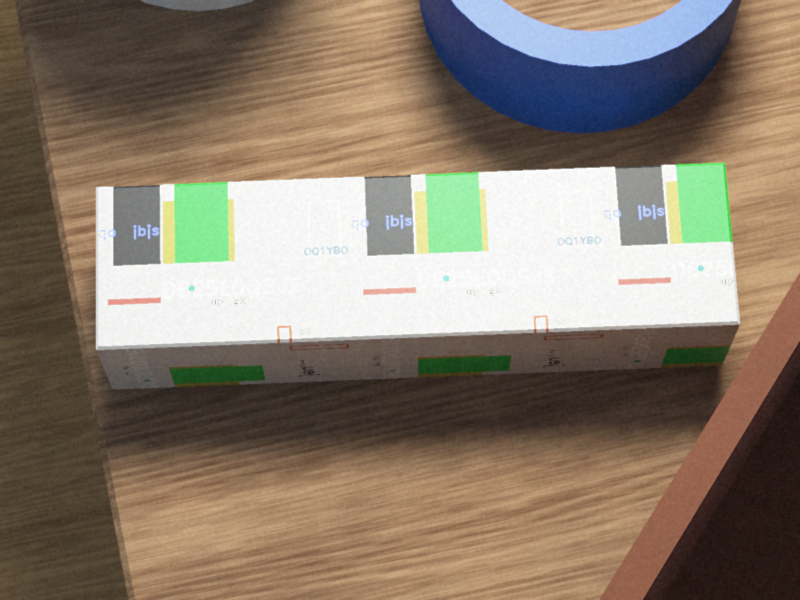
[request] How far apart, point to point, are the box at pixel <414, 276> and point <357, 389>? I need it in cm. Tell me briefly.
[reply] About 4.7 cm.
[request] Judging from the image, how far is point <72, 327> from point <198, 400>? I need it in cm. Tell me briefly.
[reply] Looks like 81.9 cm.
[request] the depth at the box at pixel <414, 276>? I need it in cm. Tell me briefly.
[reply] Maybe 63.2 cm.
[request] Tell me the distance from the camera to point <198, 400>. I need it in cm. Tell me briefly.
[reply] 66.2 cm, roughly.
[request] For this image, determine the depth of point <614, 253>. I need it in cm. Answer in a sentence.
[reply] It's 63.4 cm away.
